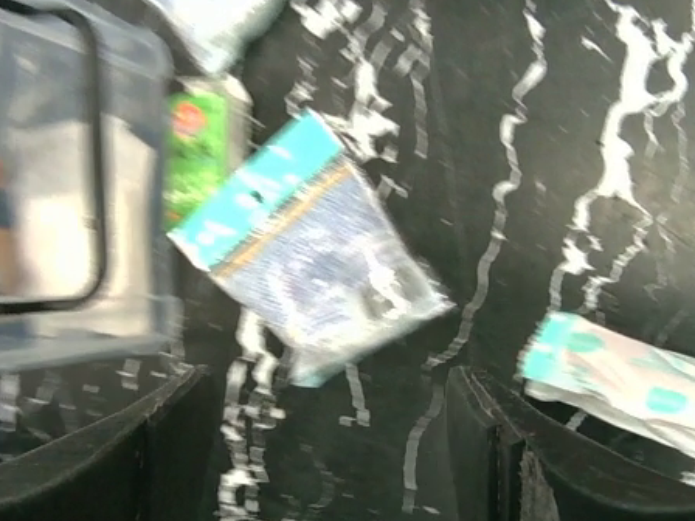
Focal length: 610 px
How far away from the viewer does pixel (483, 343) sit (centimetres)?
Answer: Around 22.6 cm.
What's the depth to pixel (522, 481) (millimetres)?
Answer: Around 82 mm.
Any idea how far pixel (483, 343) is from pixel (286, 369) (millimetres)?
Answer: Around 90 mm.
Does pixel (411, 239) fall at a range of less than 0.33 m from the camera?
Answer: Yep.
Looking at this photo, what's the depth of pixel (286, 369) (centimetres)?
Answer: Around 26.7 cm.
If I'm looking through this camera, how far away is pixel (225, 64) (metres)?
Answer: Around 0.277 m.
